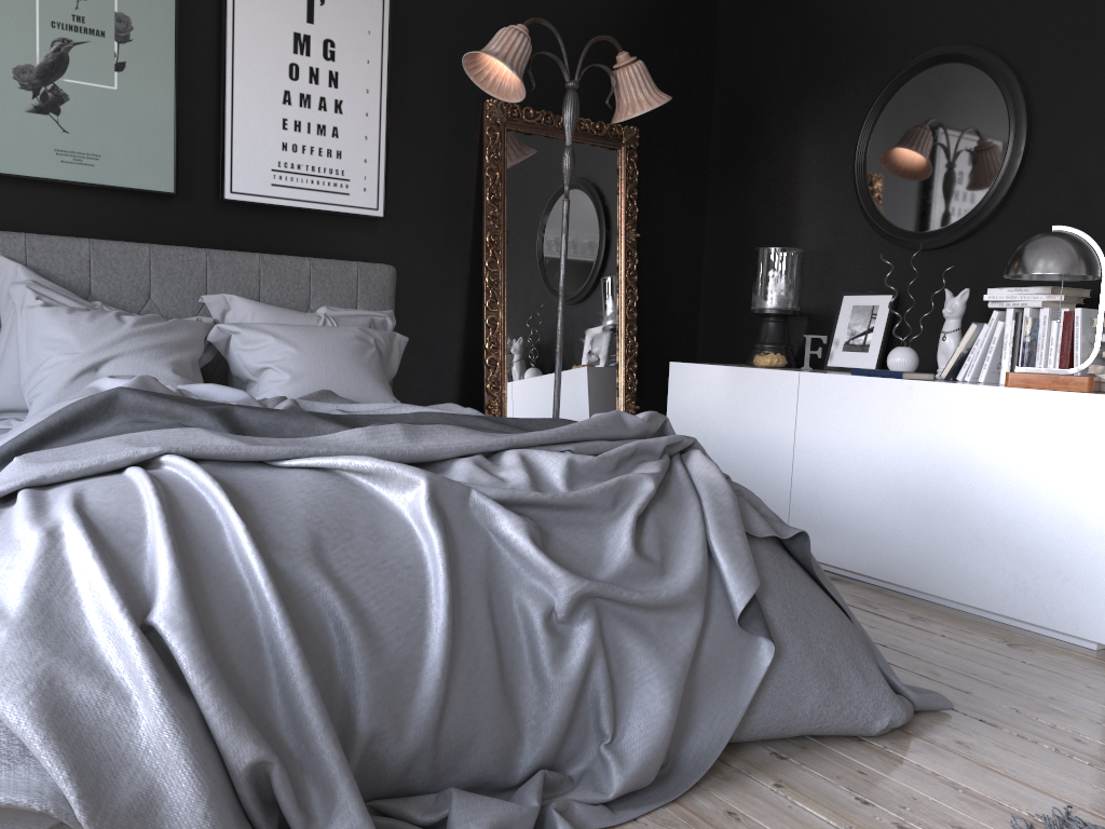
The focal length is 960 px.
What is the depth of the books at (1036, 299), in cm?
384.7
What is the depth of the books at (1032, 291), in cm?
386.0
